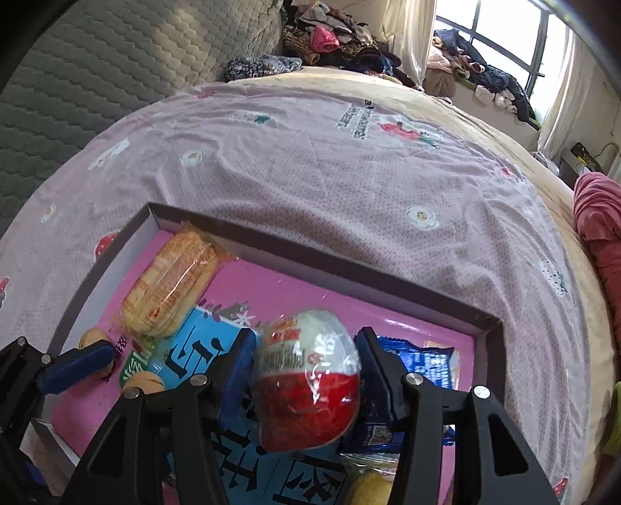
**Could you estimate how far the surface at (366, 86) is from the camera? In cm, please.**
Around 68.6 cm.

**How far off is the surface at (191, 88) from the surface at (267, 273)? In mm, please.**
The distance is about 647 mm.

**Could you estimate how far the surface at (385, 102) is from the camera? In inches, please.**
21.1 in.

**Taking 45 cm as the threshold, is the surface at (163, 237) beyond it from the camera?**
No.

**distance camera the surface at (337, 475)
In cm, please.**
Looks like 10.0 cm.

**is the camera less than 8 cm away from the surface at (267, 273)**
No.

